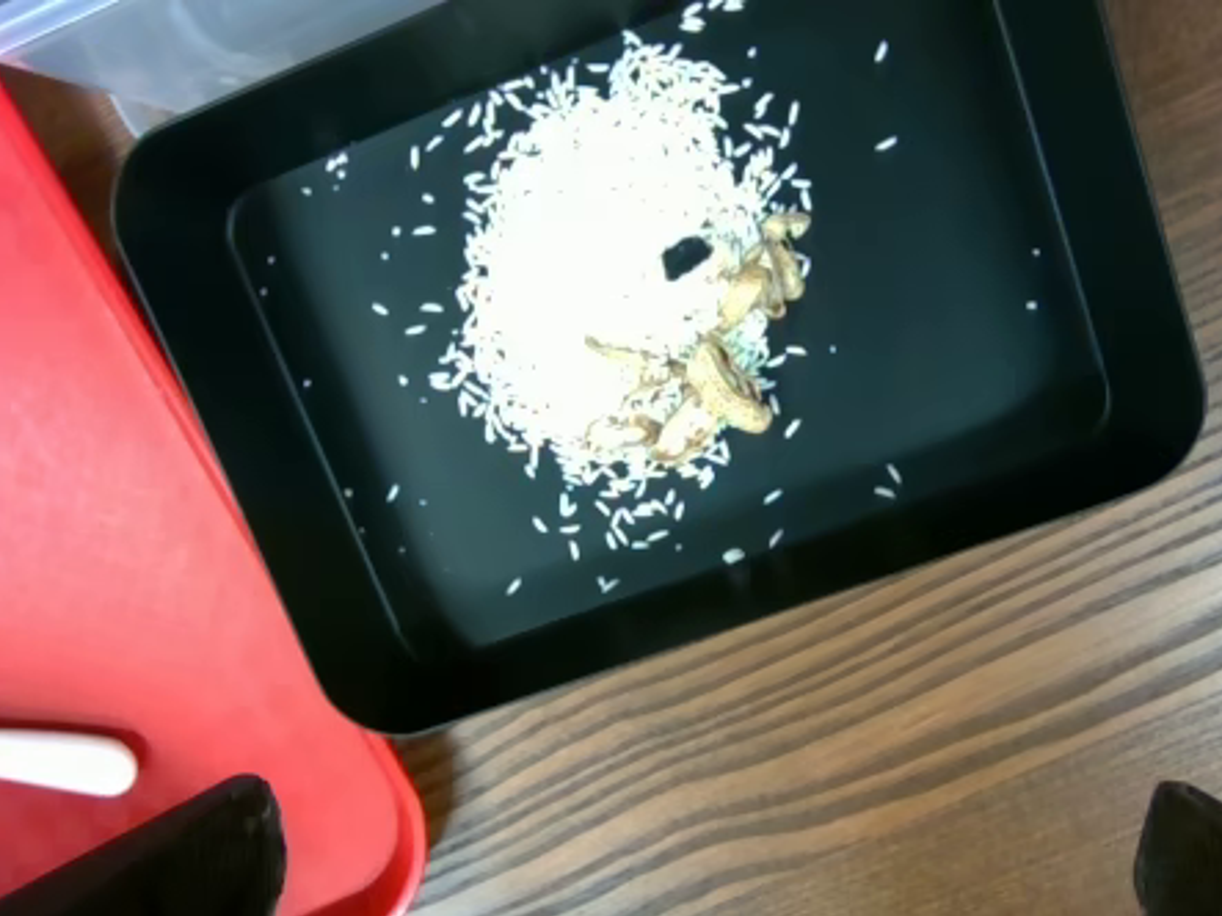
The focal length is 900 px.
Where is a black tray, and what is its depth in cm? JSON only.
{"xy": [1027, 404], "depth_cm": 28.2}
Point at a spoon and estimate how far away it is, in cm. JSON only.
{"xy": [59, 760], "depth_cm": 31.1}
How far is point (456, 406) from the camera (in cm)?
28.9
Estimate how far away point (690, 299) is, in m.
0.272
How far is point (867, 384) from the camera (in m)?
0.282
